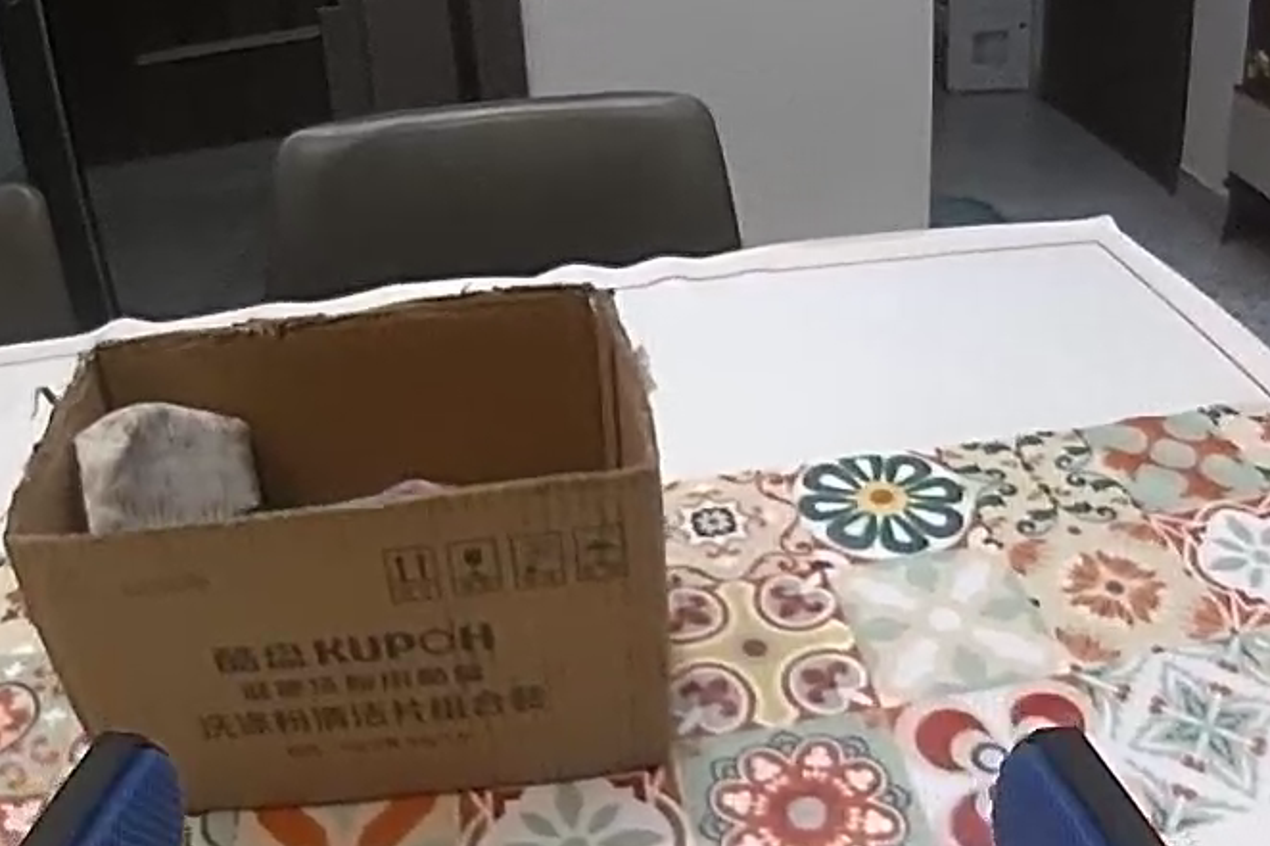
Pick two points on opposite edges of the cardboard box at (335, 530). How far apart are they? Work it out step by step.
Actual span ≈ 20.6 cm
Edge pixels: (309, 320), (368, 796)
Apparent span = √((368 - 309)² + (796 - 320)²) = 480 px
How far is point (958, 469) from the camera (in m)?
0.64
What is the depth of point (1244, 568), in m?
0.54
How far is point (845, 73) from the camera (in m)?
1.66
